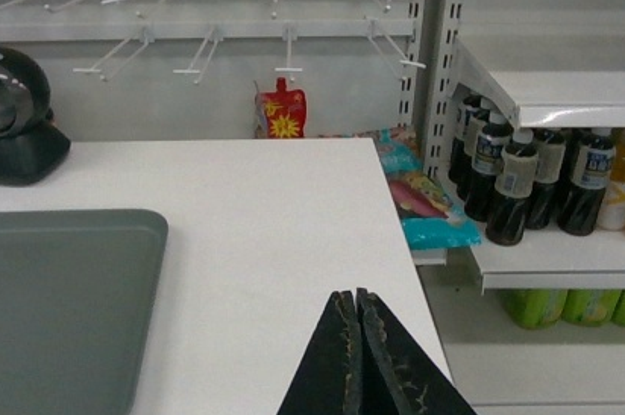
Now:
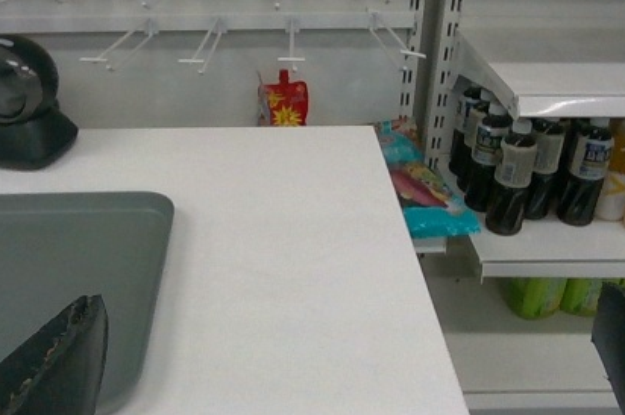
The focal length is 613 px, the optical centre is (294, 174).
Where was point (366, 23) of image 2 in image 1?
[364, 31]
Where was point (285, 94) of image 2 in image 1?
[283, 103]
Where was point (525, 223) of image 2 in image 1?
[526, 233]
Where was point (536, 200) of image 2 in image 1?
[537, 210]
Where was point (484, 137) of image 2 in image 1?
[484, 146]
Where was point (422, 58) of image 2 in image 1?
[421, 67]
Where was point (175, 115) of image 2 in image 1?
[171, 124]
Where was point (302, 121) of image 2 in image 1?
[300, 131]
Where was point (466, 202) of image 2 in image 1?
[466, 211]
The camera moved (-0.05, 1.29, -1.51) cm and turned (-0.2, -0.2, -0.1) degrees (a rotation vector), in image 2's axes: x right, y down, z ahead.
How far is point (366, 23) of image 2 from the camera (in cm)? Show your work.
In image 1: (364, 31)
Lens distortion: small
With the camera's turn undone = (364, 31) rotated by (0.2, 0.2, 0.1) degrees = (366, 29)
Shift in y = 29 - 23 = 6 px, too small to triangulate
Depth by eye ≈ 112.6 cm
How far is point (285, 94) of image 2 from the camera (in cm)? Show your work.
In image 1: (283, 103)
Lens distortion: small
With the camera's turn undone = (283, 103) rotated by (0.2, 0.2, 0.1) degrees = (285, 101)
Shift in y = 101 - 94 = 7 px, too small to triangulate
Depth by eye ≈ 113.9 cm
